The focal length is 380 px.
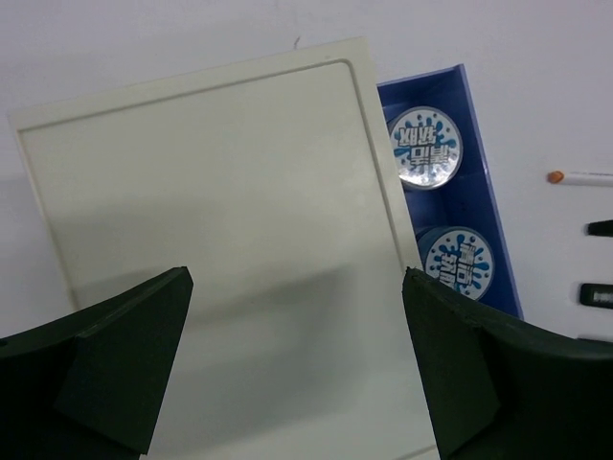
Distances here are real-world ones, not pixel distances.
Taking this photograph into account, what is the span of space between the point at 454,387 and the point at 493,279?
248mm

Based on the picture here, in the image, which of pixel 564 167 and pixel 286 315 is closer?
pixel 286 315

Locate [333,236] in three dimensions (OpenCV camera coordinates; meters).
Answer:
(0.012, 0.003, 0.190)

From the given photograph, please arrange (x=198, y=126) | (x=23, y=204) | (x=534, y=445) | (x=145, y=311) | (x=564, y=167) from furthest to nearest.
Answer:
(x=564, y=167) → (x=23, y=204) → (x=198, y=126) → (x=145, y=311) → (x=534, y=445)

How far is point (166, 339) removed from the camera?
4.97 inches

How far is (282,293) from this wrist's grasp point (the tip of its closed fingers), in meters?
0.040

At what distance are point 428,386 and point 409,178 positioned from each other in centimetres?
19.0

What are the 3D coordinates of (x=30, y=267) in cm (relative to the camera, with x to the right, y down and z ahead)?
(-23.4, 3.1, 31.0)

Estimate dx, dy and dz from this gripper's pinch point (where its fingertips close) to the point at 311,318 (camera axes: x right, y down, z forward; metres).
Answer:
(0.008, 0.026, 0.040)

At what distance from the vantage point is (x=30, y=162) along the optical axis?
0.167 m

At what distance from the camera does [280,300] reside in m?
0.187

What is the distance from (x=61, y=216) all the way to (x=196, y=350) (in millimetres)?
88

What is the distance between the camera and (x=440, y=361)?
0.108 meters

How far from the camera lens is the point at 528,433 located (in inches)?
2.61

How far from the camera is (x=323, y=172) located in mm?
189

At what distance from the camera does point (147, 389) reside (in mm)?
112

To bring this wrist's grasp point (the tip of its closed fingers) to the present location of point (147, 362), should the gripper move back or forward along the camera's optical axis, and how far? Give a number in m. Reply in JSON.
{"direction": "back", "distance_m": 0.037}

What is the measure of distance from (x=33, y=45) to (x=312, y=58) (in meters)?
0.269

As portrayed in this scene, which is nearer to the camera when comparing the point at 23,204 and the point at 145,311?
the point at 145,311

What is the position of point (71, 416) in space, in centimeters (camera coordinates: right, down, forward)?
(-5.0, 3.9, 7.8)

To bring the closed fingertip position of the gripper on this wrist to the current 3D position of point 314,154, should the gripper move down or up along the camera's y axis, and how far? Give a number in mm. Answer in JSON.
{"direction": "up", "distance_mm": 56}

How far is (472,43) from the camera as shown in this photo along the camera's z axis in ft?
1.210

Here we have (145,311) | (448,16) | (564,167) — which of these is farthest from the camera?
(564,167)

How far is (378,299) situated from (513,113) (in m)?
0.294

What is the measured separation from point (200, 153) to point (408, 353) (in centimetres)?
14.7

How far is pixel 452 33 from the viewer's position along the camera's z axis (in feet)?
1.198

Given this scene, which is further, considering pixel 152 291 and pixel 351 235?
pixel 351 235
